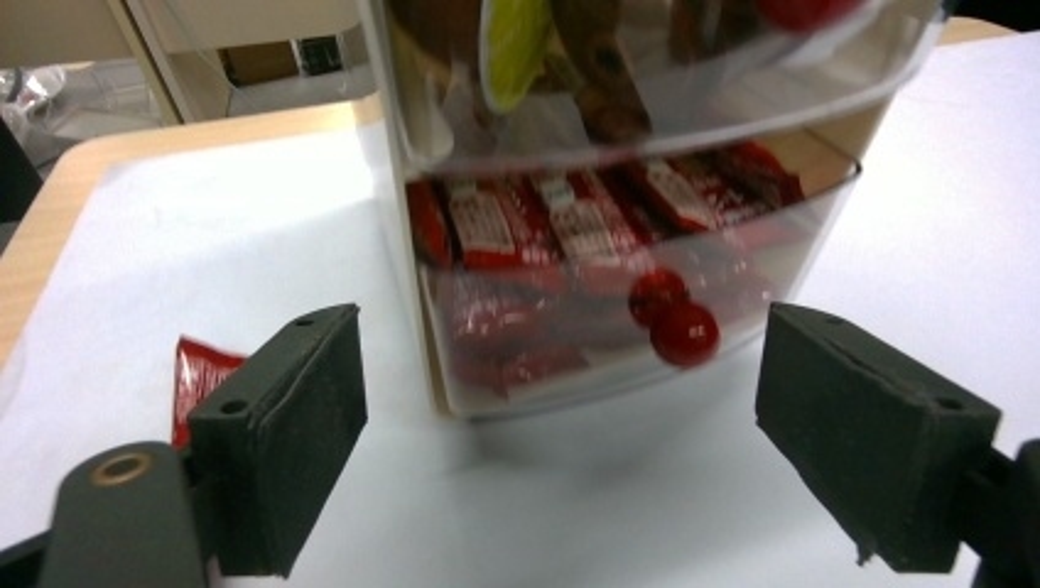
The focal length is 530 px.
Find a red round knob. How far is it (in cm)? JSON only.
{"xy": [683, 334], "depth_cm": 12.9}
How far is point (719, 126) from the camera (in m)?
0.109
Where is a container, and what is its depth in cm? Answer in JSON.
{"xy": [614, 184], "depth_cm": 15.3}
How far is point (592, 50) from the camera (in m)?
0.098
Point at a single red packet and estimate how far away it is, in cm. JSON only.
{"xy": [195, 378], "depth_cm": 17.3}
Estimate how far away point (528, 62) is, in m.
0.099
